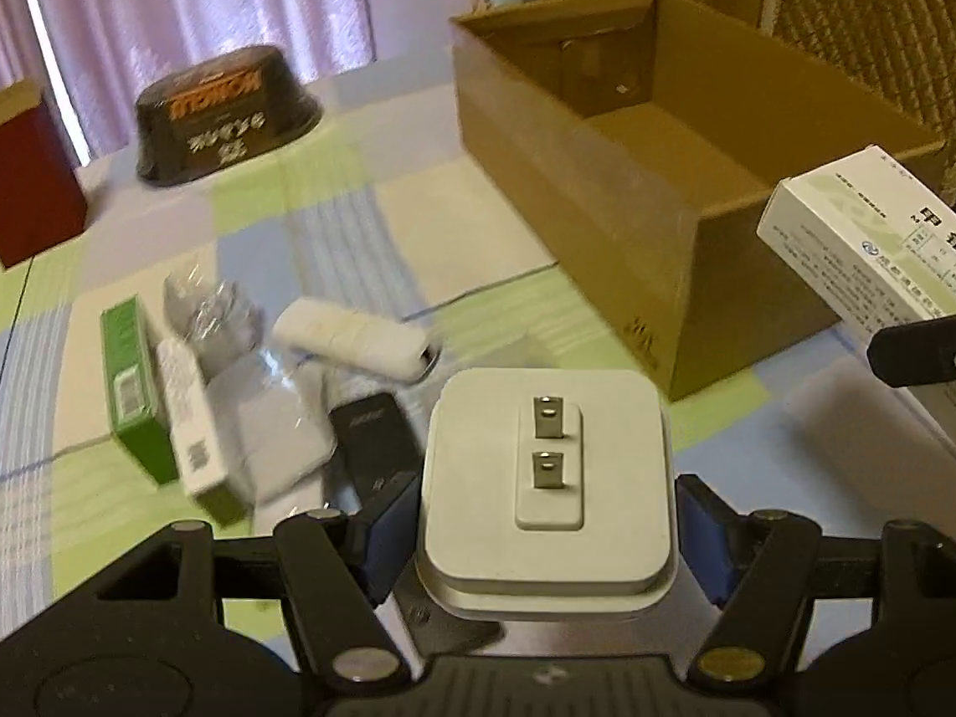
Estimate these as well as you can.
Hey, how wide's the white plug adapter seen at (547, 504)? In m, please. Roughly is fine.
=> I'd say 0.06 m.
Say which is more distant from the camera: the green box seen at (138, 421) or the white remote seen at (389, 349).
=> The white remote is further away.
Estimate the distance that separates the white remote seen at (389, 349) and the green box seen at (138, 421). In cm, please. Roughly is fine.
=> Just about 15 cm.
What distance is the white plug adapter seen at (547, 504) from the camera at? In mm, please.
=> Roughly 130 mm from the viewpoint.
